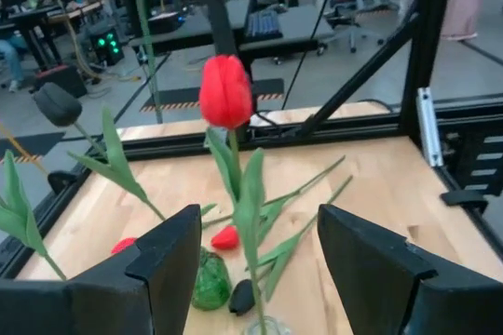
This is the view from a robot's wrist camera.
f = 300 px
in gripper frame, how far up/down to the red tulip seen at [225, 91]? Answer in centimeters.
Up: 3.7 centimeters
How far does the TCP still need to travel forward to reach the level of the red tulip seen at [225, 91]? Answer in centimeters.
9.7 centimeters
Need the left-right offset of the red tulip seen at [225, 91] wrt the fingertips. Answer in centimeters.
Left: 1.5 centimeters
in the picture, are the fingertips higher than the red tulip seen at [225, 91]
No
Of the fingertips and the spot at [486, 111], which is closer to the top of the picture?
The spot at [486, 111]
